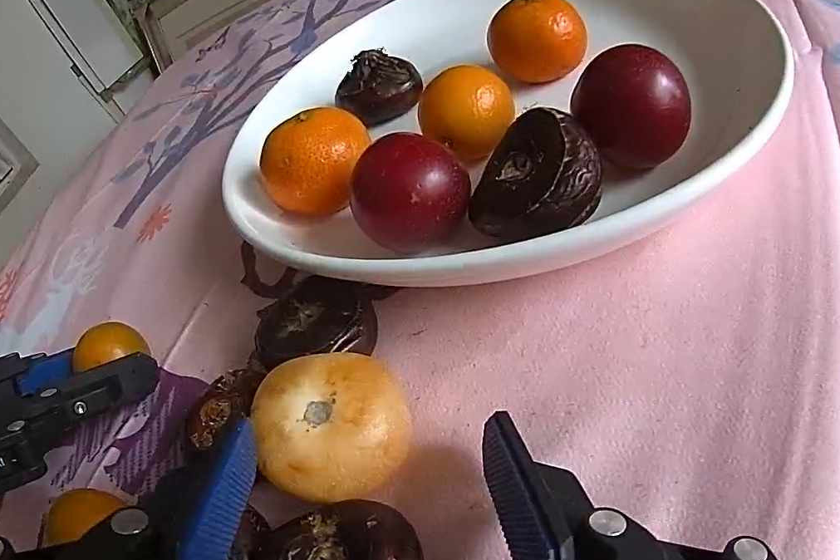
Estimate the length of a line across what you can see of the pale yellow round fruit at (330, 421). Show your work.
Actual size ≈ 3.8 cm
Endpoints: (319, 354), (344, 499)
Size in pixels = √((344 - 319)² + (499 - 354)²) = 147 px
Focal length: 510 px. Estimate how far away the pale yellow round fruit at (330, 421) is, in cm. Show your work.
Depth = focal length × actual size / size in pixels = 510 × 3.8 / 147 = 13.2 cm
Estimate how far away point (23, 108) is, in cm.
109.8
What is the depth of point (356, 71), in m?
0.236
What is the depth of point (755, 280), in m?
0.117
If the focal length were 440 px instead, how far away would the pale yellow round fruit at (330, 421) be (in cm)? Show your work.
Depth = focal length × actual size / size in pixels = 440 × 3.8 / 147 = 11.4 cm
